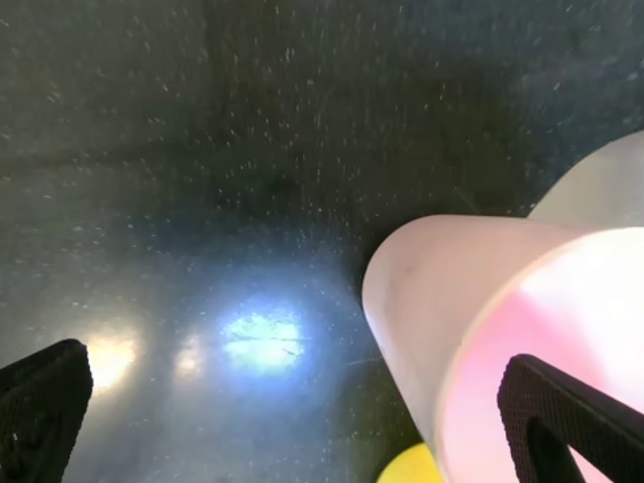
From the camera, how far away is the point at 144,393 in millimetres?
156

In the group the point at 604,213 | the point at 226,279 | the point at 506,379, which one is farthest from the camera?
the point at 604,213

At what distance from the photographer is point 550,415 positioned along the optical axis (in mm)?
85

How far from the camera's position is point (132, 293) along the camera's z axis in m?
0.15

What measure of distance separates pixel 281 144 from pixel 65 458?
0.11 metres

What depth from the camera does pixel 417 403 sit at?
107 mm

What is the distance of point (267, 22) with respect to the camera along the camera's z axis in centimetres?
14.1

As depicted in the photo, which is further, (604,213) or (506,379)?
(604,213)

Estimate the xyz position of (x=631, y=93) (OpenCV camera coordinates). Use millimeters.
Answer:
(121, -59, 186)

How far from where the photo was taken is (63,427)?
8.2 centimetres

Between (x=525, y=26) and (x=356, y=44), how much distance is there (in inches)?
2.56

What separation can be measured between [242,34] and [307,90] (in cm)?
2.9

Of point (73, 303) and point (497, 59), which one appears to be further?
point (497, 59)

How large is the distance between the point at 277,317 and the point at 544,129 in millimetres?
127

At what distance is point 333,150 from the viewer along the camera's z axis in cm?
15.9

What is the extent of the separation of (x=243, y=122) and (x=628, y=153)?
0.16 metres

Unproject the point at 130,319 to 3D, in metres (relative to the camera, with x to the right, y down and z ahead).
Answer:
(-0.069, 0.028, 0.149)

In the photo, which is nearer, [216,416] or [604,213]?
[216,416]

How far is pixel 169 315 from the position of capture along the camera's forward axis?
15.3 centimetres

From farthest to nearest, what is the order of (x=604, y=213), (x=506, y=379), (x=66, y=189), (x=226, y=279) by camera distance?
(x=604, y=213)
(x=226, y=279)
(x=66, y=189)
(x=506, y=379)

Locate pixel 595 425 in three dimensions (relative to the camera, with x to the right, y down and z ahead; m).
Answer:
(0.043, 0.030, 0.074)

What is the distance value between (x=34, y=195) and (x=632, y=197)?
9.13 inches

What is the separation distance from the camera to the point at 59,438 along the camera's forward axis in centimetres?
8.2
